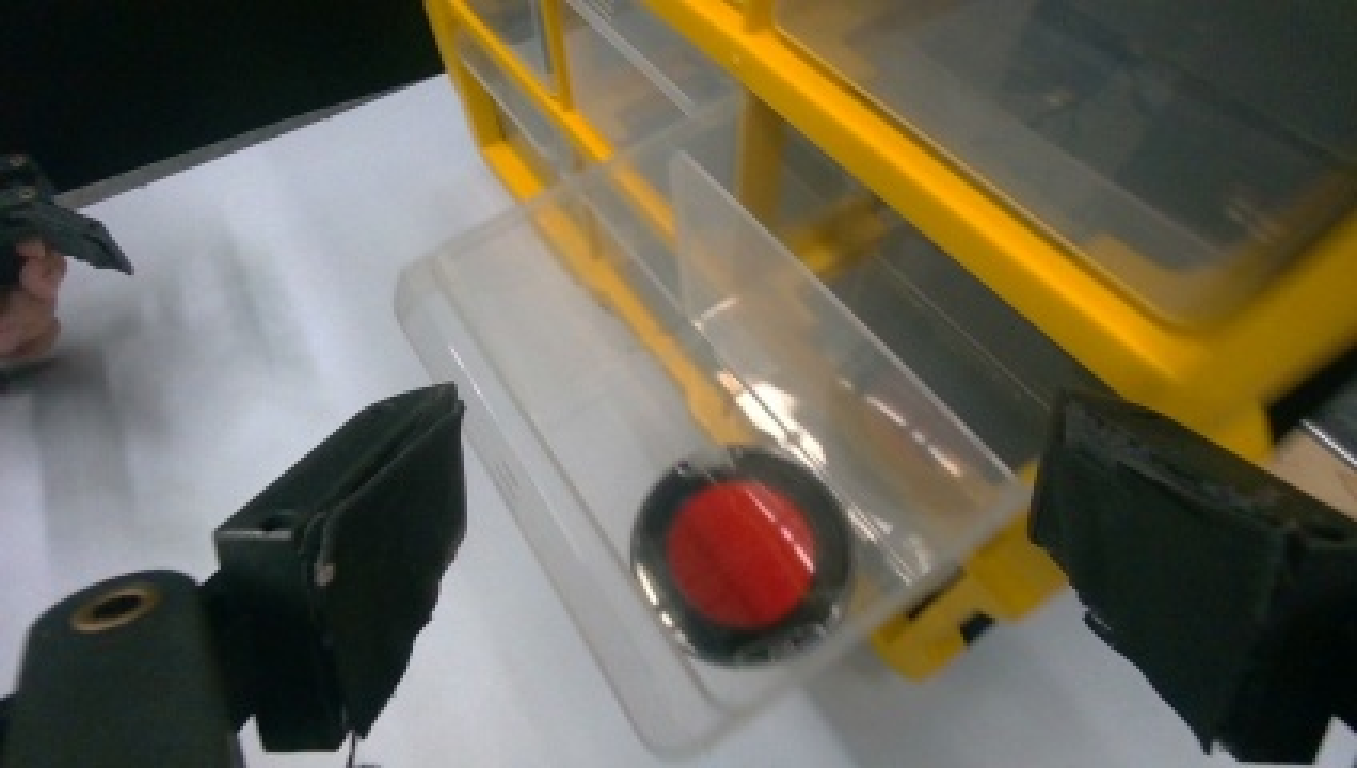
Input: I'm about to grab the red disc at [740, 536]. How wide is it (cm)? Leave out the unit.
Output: 4.0
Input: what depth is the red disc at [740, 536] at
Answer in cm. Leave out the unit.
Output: 18.6
